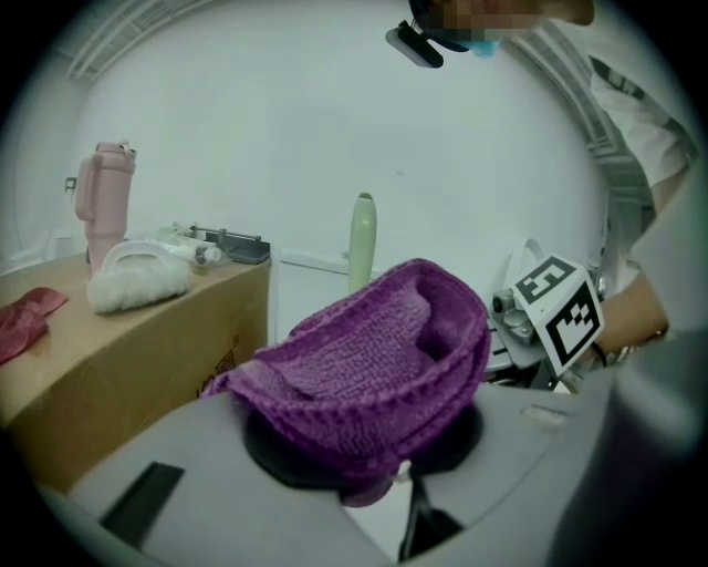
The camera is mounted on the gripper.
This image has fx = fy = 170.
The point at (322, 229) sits 0.566m from the camera.
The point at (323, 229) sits 0.566m from the camera.
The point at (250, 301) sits 0.457m from the camera.
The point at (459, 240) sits 0.603m from the camera.
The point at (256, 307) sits 0.501m from the camera.
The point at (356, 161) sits 0.513m from the camera.
